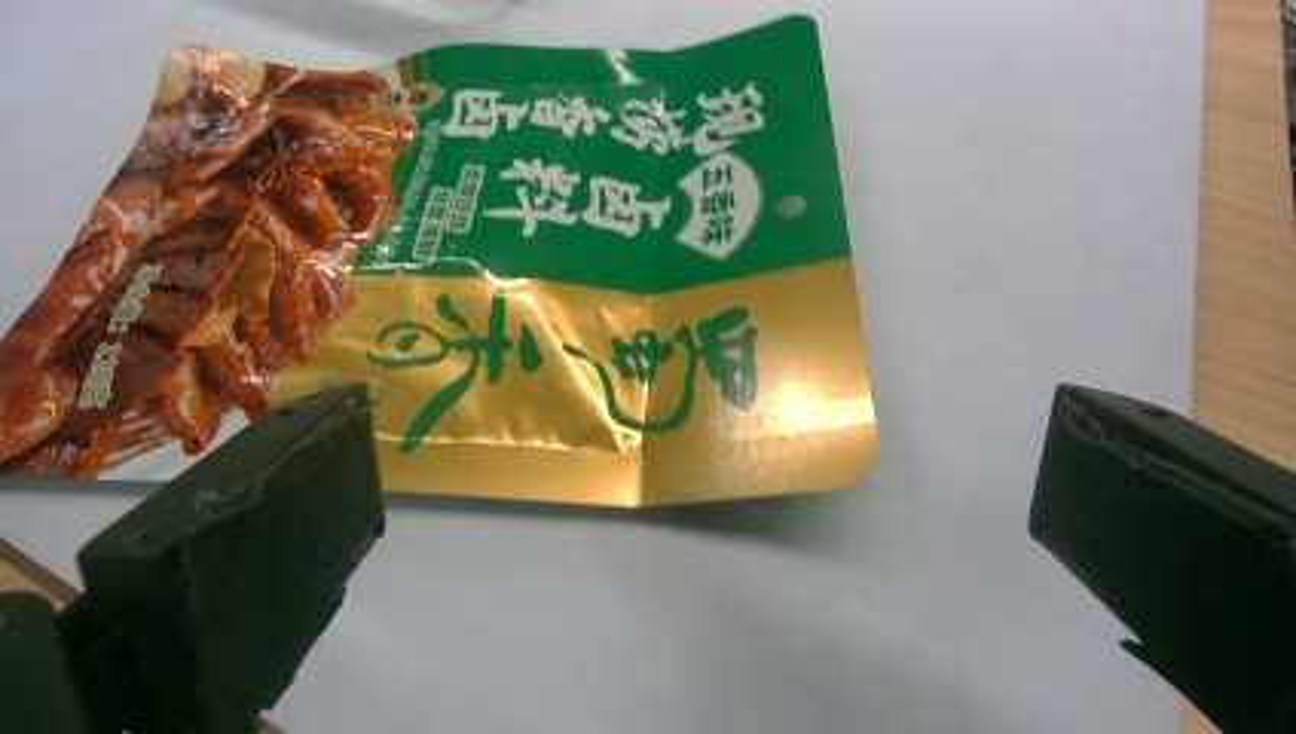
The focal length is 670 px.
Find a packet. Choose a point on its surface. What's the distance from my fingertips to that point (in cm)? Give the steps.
Where the fingertips would meet: pixel (699, 405), depth: about 11.2 cm
Packet: pixel (515, 233), depth: about 18.6 cm
Forward = object depth - fingertip depth = 18.6 - 11.2 = 7.4 cm
Right of the fingertips: about -4.6 cm
Down from the fingertips: about -4.4 cm
Straight-line distance = sqrt(forward^2 + right^2 + down^2) = sqrt(7.4^2 + (-4.6)^2 + (-4.4)^2) = 9.8 cm
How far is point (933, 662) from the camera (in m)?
0.141
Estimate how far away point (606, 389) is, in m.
0.165
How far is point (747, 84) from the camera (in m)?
0.213
